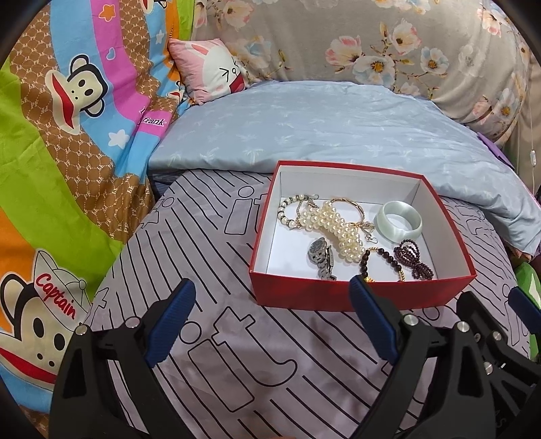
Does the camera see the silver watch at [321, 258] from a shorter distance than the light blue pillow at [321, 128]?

yes

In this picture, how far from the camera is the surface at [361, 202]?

roughly 12.0 in

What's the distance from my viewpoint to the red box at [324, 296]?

roughly 6.5 in

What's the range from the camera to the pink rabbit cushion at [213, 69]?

roughly 27.2 in

